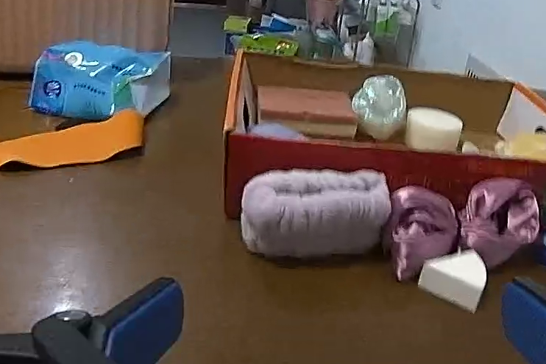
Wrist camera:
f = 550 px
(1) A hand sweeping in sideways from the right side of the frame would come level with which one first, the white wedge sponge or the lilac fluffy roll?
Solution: the white wedge sponge
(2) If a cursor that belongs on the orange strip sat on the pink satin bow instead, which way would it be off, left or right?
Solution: right
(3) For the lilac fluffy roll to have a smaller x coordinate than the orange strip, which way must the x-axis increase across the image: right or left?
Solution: left
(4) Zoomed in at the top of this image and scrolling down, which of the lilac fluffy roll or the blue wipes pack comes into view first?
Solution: the blue wipes pack
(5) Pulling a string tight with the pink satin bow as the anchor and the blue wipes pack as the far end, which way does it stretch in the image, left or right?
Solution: left
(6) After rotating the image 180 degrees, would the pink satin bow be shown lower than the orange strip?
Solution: no
